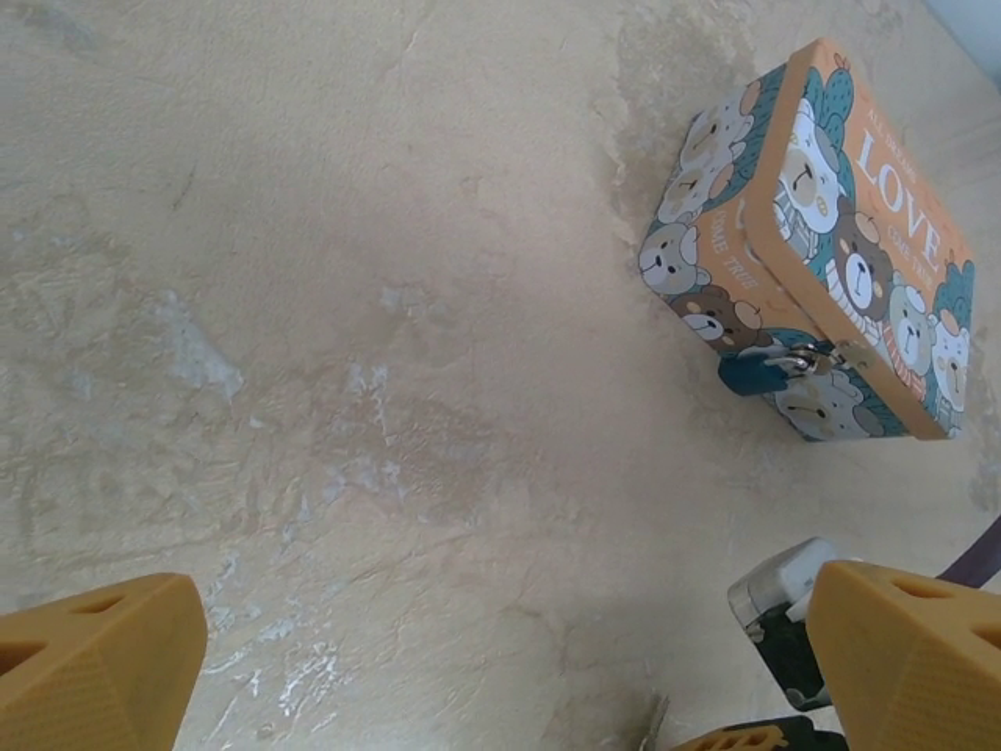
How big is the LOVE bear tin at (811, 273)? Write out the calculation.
Real size ~ 19.7 cm
Endpoints: (709, 110), (913, 436)
Size in pixels = sqrt((913 - 709)**2 + (436 - 110)**2) = 385 px
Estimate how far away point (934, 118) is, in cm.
55.4
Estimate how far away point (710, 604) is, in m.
0.29
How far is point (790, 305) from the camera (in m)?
0.26
